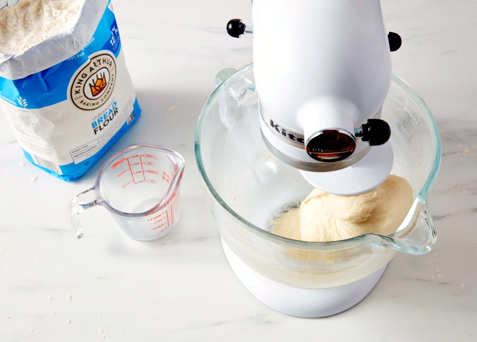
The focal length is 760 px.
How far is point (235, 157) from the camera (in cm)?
85.6
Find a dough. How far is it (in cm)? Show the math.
Position in the image: (348, 213)
Edge pixels: (272, 229), (412, 200)
Size in pixels = √((412 - 272)² + (229 - 200)²) = 143 px
Real size ≈ 14.0 cm
Depth = focal length · real size / size in pixels = 760 · 14.0 / 143 = 74.4 cm
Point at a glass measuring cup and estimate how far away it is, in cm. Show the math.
Position in the image: (136, 192)
Edge pixels: (71, 219), (183, 172)
Size in pixels = √((183 - 71)² + (219 - 172)²) = 121 px
Real size ≈ 13.8 cm
Depth = focal length · real size / size in pixels = 760 · 13.8 / 121 = 86.7 cm
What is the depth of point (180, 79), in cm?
96.7
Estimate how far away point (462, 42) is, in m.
0.98
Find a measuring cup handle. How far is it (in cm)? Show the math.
Position in the image: (78, 209)
Edge pixels: (76, 237), (85, 190)
Size in pixels = √((85 - 76)² + (237 - 190)²) = 48 px
Real size ≈ 5.0 cm
Depth = focal length · real size / size in pixels = 760 · 5.0 / 48 = 79.2 cm
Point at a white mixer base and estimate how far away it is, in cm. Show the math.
Position in the image: (298, 294)
Edge pixels: (233, 272), (359, 300)
Size in pixels = √((359 - 233)² + (300 - 272)²) = 129 px
Real size ≈ 13.2 cm
Depth = focal length · real size / size in pixels = 760 · 13.2 / 129 = 77.8 cm
